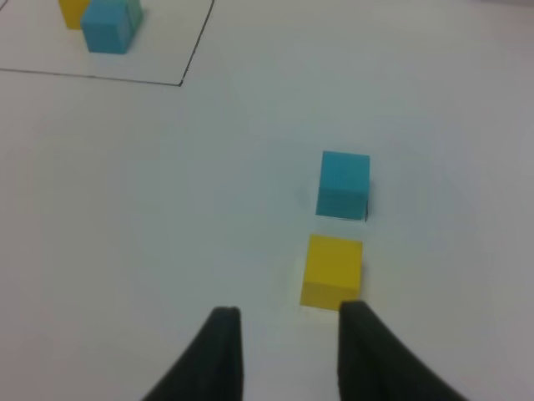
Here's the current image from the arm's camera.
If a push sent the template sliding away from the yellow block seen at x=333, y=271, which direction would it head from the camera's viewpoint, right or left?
left
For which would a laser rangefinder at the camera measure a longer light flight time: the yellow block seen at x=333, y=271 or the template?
the template
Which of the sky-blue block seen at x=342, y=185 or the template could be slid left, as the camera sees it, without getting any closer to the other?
the template
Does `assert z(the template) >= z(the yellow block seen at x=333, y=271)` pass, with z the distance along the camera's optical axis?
yes
